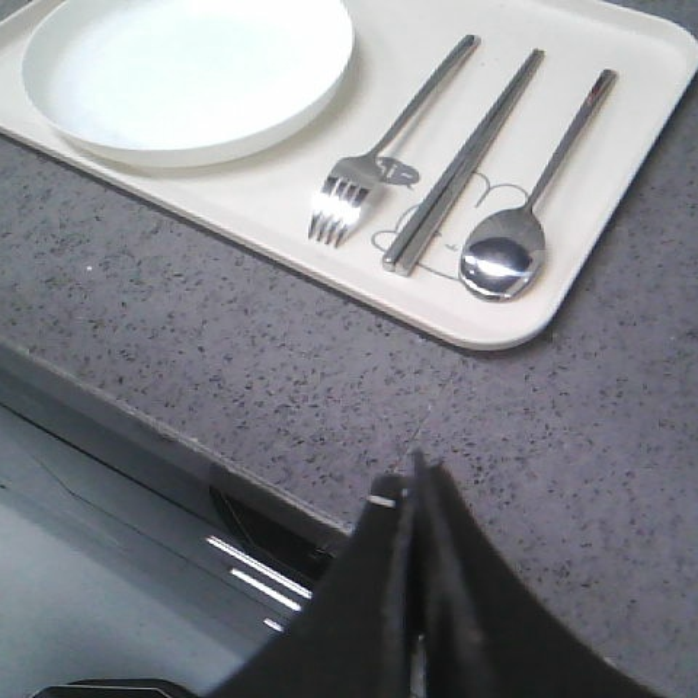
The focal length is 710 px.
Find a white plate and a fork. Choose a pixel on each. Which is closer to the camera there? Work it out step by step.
White plate: pixel (163, 83), depth ≈ 41.0 cm
Fork: pixel (354, 178), depth ≈ 35.2 cm
Compare the depths: 35.2 < 41.0
Closer: fork
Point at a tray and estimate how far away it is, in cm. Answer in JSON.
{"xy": [250, 199], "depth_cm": 36.2}
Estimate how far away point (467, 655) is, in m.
0.067
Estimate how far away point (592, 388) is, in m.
0.301
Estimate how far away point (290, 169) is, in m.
0.374
